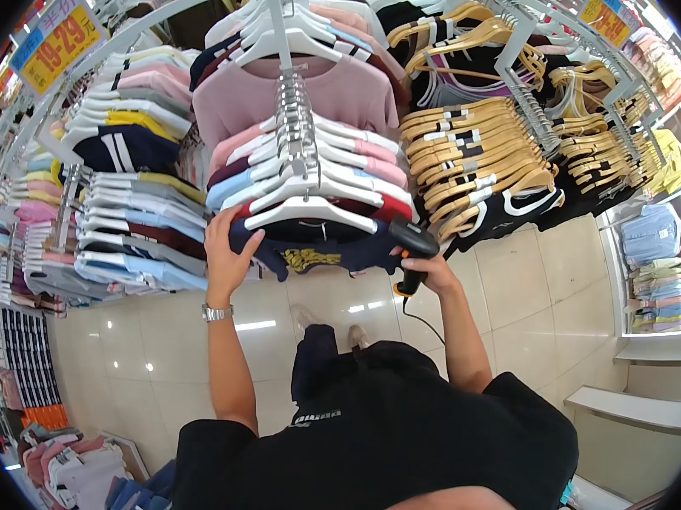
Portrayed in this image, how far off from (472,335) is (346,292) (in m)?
0.95

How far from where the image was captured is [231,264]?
414 millimetres

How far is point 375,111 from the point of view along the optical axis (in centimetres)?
48.5

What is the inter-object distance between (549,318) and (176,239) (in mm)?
2060

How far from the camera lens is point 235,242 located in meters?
0.43

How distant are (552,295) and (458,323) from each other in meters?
1.54

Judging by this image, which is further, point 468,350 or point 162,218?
point 162,218

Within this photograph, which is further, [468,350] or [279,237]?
[279,237]

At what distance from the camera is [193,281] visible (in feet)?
1.82

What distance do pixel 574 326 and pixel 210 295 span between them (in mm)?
2108

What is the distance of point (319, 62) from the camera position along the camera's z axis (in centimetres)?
38.6

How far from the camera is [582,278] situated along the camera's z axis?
1.28 m

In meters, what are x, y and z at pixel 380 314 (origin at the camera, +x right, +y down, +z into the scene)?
(0.235, 0.351, 1.502)

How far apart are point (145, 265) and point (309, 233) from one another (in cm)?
40.2

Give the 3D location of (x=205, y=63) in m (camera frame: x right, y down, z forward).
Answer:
(-0.285, -0.399, 0.379)

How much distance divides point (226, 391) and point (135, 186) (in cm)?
51.4

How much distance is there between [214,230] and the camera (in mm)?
424

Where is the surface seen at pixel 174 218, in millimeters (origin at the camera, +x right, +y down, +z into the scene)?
(-401, -88, 532)

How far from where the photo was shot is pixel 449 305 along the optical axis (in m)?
0.47

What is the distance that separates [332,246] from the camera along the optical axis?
2.071 ft
